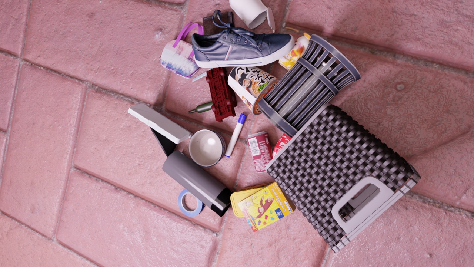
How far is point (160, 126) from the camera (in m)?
1.044
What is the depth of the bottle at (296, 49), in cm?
94.5
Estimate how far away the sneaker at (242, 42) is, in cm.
93.4
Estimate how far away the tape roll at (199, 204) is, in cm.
112.3
